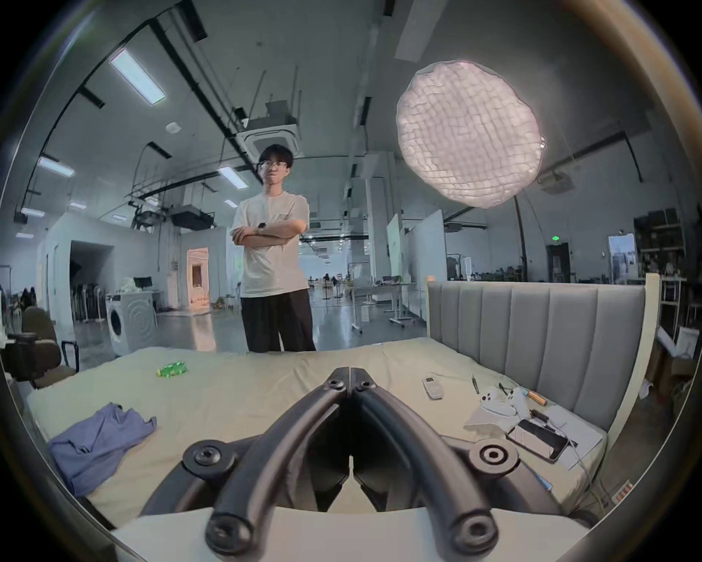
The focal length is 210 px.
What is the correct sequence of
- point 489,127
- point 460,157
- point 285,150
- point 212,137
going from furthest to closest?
point 212,137
point 285,150
point 460,157
point 489,127

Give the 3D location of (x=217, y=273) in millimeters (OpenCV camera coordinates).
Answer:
(-4742, -261, 6415)

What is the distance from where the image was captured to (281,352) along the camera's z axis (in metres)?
1.105

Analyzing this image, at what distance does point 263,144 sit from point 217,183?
4.351 meters

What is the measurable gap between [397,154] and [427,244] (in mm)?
4850

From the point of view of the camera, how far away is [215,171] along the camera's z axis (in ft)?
13.435

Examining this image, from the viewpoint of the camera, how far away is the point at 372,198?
625.3cm

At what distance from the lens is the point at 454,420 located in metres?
0.443

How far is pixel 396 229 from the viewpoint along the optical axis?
4238 millimetres

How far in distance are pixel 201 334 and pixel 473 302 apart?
438.9 centimetres

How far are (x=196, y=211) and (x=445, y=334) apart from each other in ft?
24.857

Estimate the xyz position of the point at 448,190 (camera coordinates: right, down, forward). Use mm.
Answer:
(605, -568, 1127)

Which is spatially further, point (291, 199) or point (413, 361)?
point (291, 199)

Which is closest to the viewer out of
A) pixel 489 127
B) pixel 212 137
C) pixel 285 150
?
pixel 489 127

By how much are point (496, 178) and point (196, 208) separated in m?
7.666

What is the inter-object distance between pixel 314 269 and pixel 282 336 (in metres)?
6.276

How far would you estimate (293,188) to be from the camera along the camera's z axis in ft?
22.394

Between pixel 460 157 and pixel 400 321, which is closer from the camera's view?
pixel 460 157

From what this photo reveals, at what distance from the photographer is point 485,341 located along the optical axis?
0.710m

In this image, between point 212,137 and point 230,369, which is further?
point 212,137

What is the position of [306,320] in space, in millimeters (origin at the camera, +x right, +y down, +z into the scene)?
(-241, 213, 1105)

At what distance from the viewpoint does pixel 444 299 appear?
1.032 meters

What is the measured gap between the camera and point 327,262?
7382mm
